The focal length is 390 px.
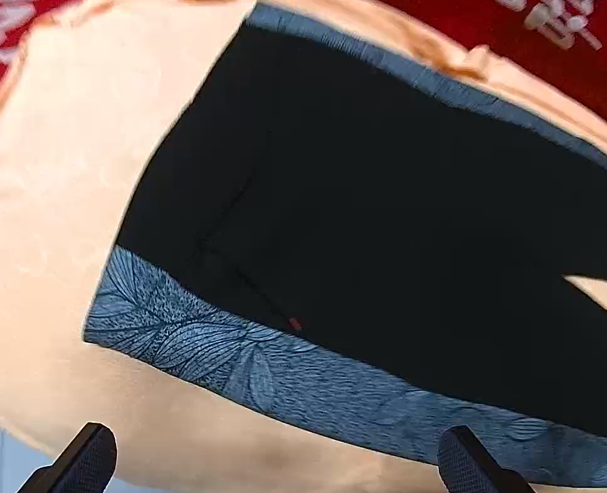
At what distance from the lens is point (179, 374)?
0.210 metres

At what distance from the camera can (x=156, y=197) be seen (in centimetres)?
22.2

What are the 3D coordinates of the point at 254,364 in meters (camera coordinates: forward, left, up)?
(0.212, 0.028, -0.067)

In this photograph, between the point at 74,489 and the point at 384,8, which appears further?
the point at 384,8

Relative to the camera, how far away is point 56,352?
0.672 ft

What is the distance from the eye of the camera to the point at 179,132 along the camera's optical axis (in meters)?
0.232

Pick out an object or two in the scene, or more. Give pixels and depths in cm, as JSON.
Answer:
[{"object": "cream cloth", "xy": [32, 237], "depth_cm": 21.3}]

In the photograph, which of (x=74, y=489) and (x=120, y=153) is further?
(x=120, y=153)

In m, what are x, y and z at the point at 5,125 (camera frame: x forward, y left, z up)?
(0.230, 0.229, 0.110)

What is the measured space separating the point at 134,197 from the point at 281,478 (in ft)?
0.675

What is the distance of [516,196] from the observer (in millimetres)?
272

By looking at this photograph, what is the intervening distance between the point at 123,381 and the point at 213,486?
0.094m

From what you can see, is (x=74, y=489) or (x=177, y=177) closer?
(x=74, y=489)

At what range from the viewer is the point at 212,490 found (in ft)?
0.713

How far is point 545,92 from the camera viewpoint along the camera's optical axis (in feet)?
1.146

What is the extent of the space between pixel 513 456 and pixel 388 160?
0.224 meters

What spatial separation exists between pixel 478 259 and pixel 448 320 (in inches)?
1.95

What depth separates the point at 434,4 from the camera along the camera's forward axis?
357 mm
